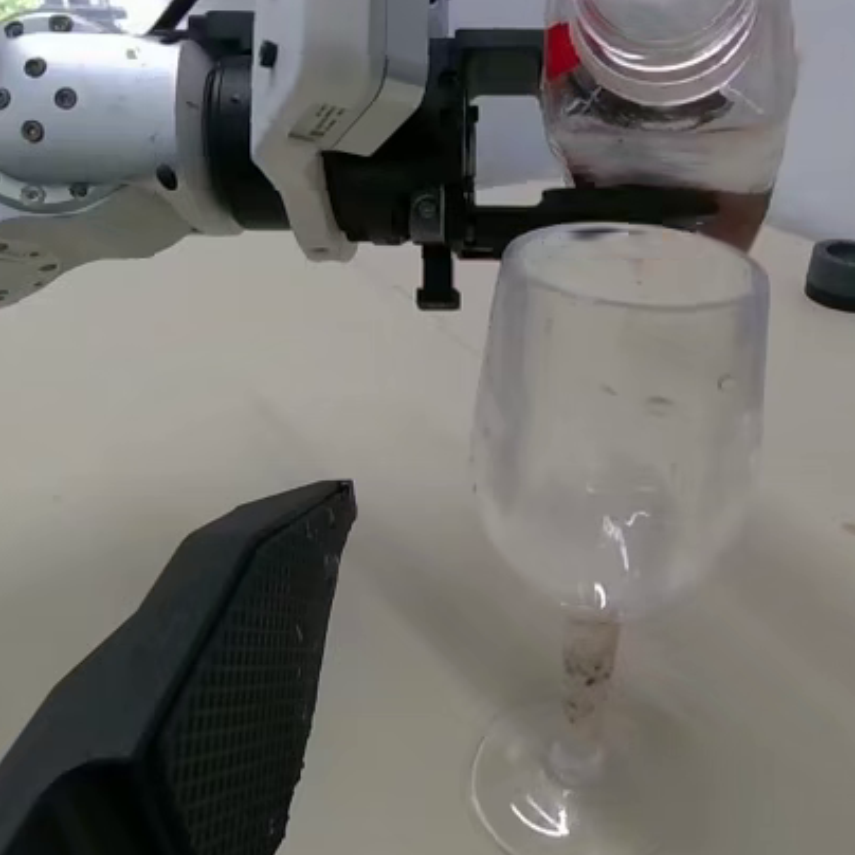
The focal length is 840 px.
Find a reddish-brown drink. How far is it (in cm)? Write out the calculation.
Position in the image: (631, 130)
Endpoints: (545, 72), (796, 86)
Size in the image = √((796 - 545)² + (86 - 72)²) = 251 px
Physical size ≈ 6.1 cm
Distance = focal length · physical size / size in the image = 840 · 6.1 / 251 = 20.4 cm
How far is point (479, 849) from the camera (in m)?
0.247
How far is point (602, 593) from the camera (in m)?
0.202
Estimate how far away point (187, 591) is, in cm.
7.0
